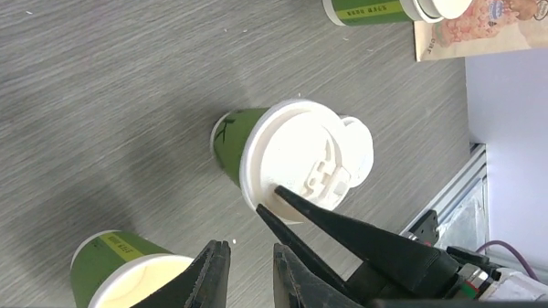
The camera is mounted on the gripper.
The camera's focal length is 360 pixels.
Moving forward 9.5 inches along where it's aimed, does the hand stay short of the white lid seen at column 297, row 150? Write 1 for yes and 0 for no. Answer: 0
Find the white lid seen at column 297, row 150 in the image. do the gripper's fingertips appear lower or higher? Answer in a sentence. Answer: In the image, the gripper's fingertips appear lower than the white lid seen at column 297, row 150.
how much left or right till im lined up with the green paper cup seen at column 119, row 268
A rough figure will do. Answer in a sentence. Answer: With respect to the gripper tips, the lateral displacement of the green paper cup seen at column 119, row 268 is 3 inches left.
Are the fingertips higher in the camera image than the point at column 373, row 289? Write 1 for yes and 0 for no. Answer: 1.
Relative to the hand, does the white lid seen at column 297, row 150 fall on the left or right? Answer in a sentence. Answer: Relative to the end effector, the white lid seen at column 297, row 150 falls on the right.
